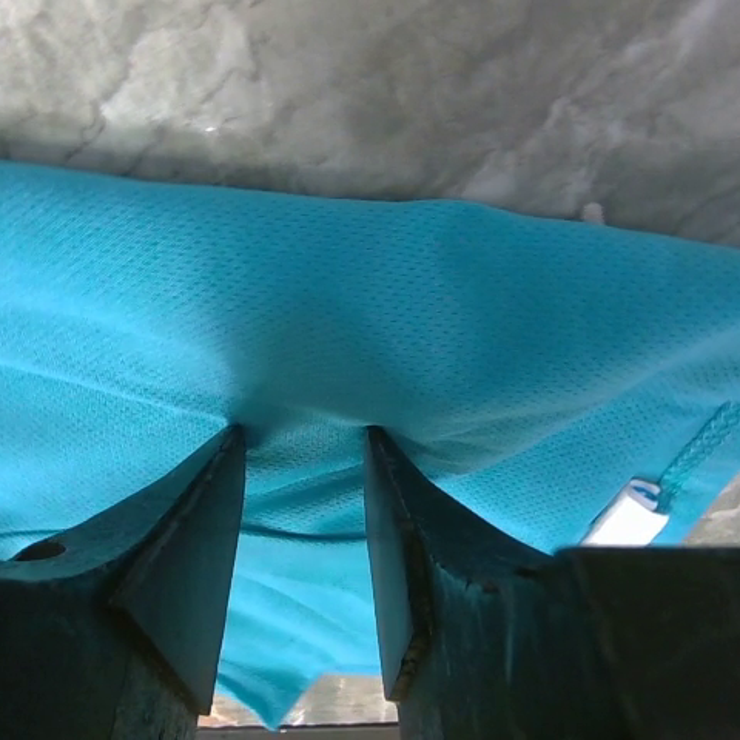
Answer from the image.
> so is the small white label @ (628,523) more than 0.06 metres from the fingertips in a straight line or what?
Yep
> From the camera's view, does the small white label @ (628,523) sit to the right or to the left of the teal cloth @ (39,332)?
Right
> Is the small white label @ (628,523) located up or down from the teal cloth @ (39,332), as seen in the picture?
Down
